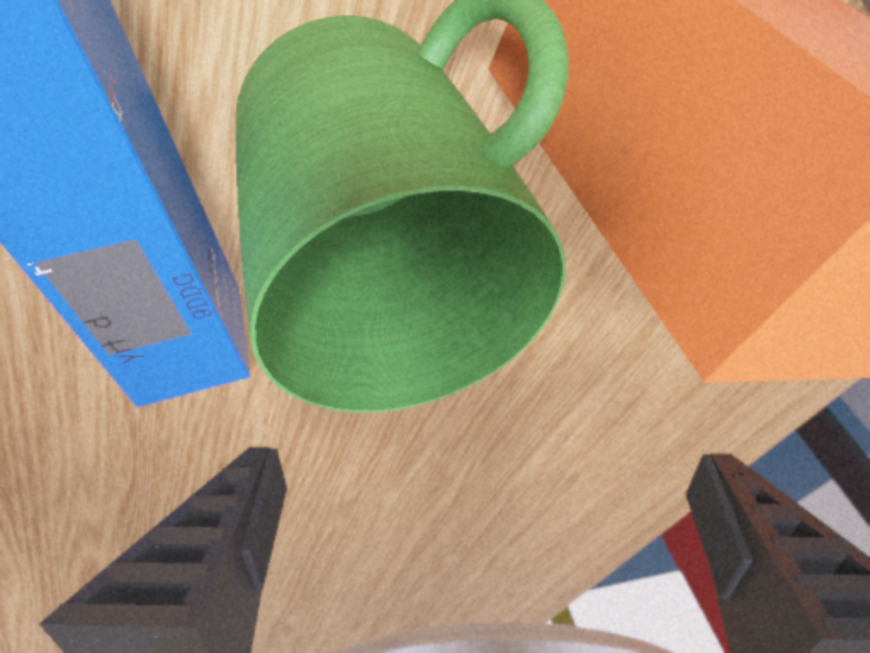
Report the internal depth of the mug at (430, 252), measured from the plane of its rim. approx. 3.7 in
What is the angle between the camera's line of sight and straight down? approx. 53 degrees
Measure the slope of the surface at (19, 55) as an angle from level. approx. 0 degrees
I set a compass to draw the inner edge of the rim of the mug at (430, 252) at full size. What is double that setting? approx. 3.4 in
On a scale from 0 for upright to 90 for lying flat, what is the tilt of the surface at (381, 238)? approx. 4 degrees
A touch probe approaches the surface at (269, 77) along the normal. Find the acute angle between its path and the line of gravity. approx. 86 degrees
